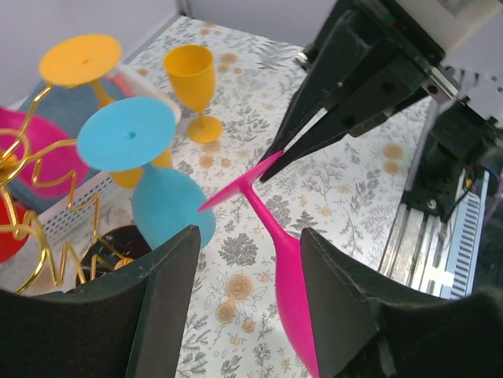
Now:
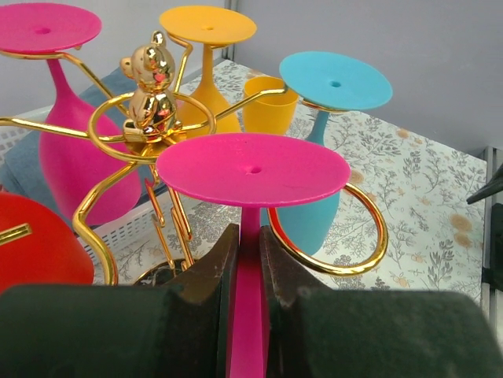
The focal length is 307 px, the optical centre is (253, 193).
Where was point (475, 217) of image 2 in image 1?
[409, 144]
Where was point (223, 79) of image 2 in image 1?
[177, 39]
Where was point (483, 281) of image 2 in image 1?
[401, 202]
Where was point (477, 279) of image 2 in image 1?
[396, 201]
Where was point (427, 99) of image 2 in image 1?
hidden
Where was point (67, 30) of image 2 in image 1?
out of view
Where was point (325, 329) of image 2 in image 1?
on the gripper
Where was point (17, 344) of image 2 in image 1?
on the gripper
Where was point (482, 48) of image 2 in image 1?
out of view
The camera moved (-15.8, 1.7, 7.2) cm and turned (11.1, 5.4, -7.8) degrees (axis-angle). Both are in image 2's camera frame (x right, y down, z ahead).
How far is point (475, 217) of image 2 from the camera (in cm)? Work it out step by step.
In image 1: (409, 144)
Lens distortion: small
Without the rotation = (409, 144) rotated by (-11.1, -5.4, 7.8) degrees = (374, 223)
Shift in x = 374 - 475 = -101 px
Pixels from centre = 374 - 253 = 121 px
Depth = (focal length * move right - pixels from centre * move ahead) / shift = (307 * (-15.8) - 121 * 7.2) / (-101) = (-4850.6 - 871.2) / (-101) = -5721.8 / (-101) = 56.7 cm
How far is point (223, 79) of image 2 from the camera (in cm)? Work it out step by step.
In image 1: (177, 39)
Lens distortion: small
Without the rotation = (177, 39) rotated by (-11.1, -5.4, 7.8) degrees = (169, 95)
Shift in x = 169 - 223 = -54 px
Pixels from centre = 169 - 253 = -84 px
Depth = (focal length * move right - pixels from centre * move ahead) / shift = (307 * (-15.8) - (-84) * 7.2) / (-54) = (-4850.6 - (-604.8)) / (-54) = -4245.8 / (-54) = 78.6 cm
